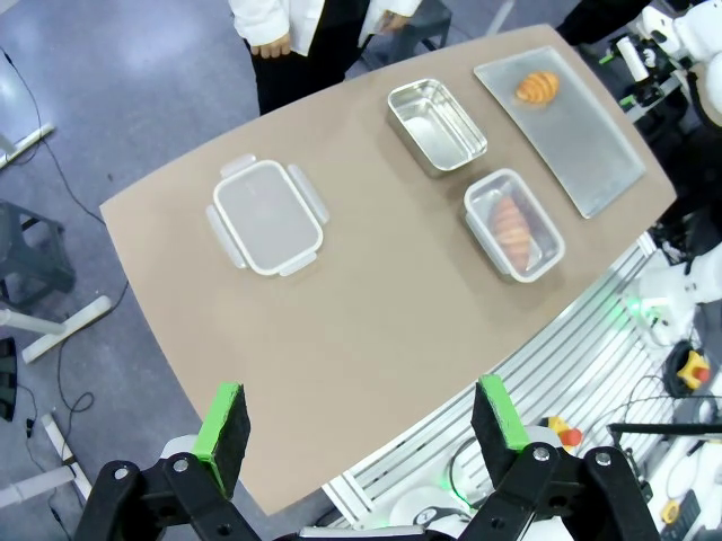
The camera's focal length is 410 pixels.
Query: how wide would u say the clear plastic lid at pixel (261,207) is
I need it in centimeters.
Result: 13.6
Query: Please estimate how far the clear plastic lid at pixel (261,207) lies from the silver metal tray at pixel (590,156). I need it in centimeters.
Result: 73.0
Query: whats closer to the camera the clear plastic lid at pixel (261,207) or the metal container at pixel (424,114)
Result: clear plastic lid
